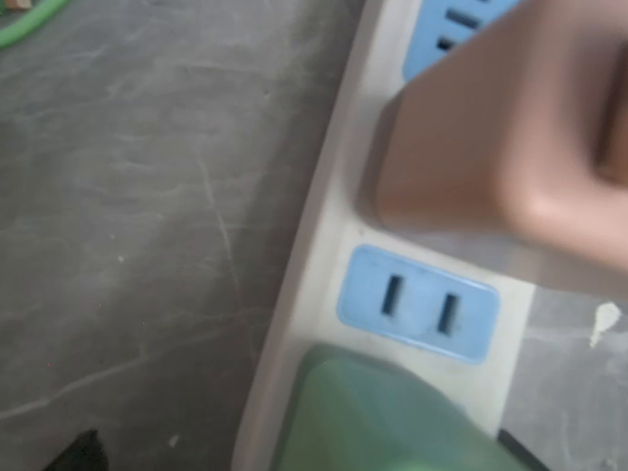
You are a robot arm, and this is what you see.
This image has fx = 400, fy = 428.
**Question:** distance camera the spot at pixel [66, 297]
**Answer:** approx. 0.102 m

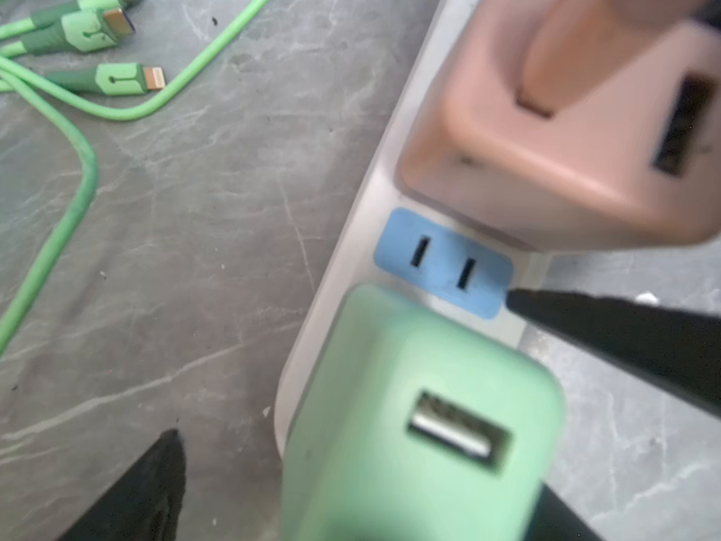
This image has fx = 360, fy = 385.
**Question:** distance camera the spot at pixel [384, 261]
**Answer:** approx. 0.093 m

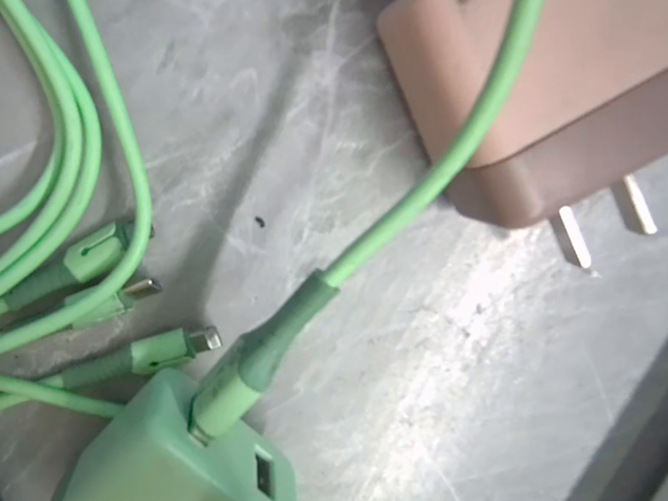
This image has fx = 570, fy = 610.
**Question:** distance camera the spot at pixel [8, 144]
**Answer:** approx. 0.116 m

